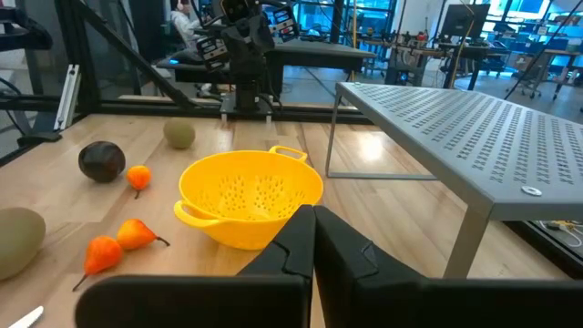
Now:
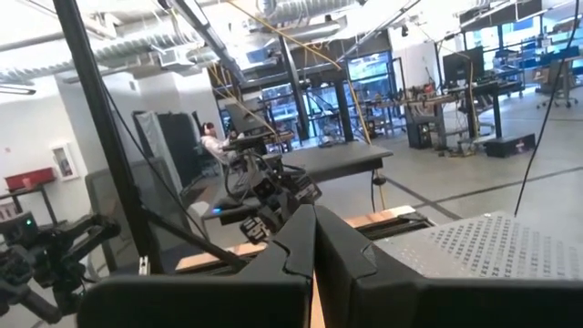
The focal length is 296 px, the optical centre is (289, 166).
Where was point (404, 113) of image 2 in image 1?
[388, 57]
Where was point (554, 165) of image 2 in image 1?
hidden
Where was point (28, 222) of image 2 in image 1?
out of view
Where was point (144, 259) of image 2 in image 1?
[74, 67]
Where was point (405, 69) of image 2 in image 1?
[407, 11]
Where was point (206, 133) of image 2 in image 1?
[178, 8]
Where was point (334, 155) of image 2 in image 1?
[315, 47]
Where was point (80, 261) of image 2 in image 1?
out of view
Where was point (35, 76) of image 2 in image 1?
out of view
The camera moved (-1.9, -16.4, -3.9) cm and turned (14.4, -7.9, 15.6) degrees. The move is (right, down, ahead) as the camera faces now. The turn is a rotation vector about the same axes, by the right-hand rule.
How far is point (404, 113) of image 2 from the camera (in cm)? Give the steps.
Same point in image 1: (388, 57)
Lens distortion: small
Corrected for the turn = (388, 57) rotated by (-14.4, 7.9, -15.6) degrees = (404, 105)
Parallax in y = 105 - 113 = -8 px, too small to triangulate
Estimated depth: about 528.1 cm
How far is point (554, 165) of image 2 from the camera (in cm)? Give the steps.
Same point in image 1: hidden, so can't triangulate
Estimated depth: about 324.2 cm
